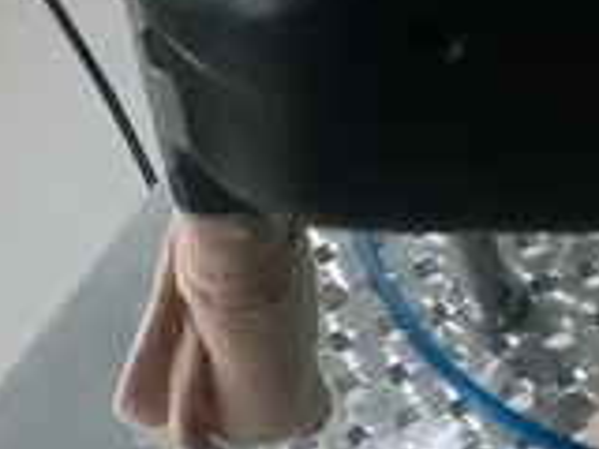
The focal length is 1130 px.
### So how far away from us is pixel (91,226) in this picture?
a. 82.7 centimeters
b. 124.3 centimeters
b

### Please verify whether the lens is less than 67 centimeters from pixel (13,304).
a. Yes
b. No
b

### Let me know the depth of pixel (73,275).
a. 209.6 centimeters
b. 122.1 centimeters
b

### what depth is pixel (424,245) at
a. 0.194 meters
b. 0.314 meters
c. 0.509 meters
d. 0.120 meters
b

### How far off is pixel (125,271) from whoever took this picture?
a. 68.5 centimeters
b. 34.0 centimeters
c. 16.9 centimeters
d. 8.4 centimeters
b

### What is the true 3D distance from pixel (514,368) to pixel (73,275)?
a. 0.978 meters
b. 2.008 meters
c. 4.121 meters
a

